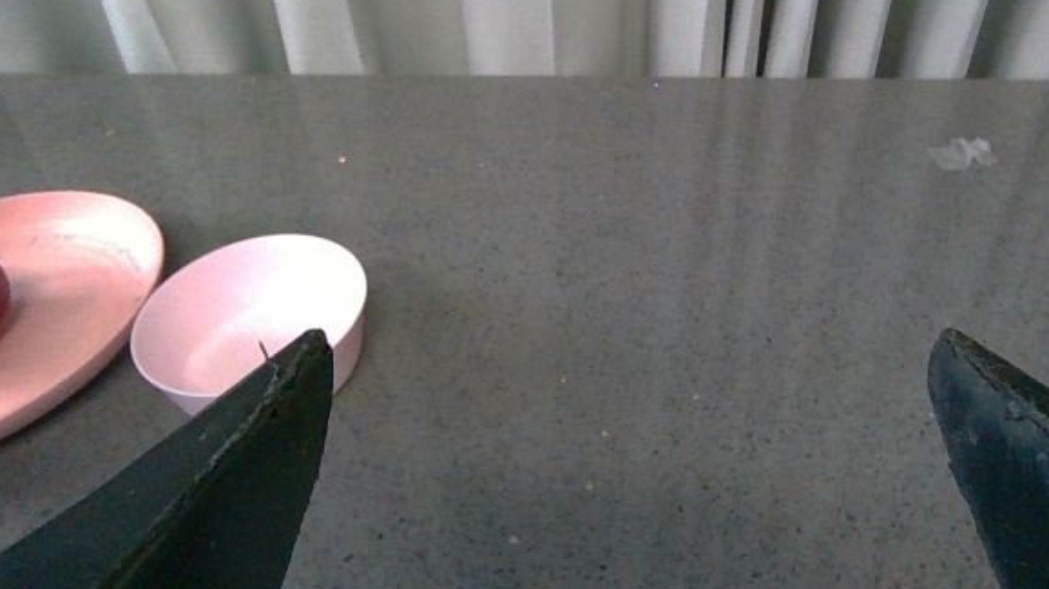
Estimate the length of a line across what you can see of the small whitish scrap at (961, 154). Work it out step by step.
True size: about 5.3 cm
Edges: (930, 154), (993, 154)
Size in the image = 993 - 930 = 63 px
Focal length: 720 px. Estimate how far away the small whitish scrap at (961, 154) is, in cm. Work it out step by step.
Distance = focal length * true size / size in the image = 720 * 5.3 / 63 = 60.6 cm
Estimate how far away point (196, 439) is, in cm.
7.5
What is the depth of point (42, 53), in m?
0.75
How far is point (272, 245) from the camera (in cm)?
42.9
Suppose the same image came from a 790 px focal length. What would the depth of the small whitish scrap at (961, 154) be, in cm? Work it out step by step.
Distance = focal length * true size / size in the image = 790 * 5.3 / 63 = 66.5 cm
